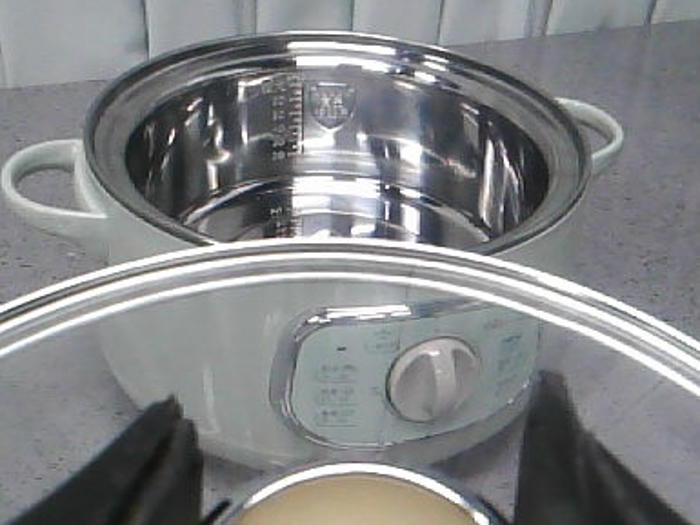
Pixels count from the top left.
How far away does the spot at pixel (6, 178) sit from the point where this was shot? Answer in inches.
15.5in

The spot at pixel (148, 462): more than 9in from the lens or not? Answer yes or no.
No

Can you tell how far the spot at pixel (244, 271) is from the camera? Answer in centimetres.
17.8cm

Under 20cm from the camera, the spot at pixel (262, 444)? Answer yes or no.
No

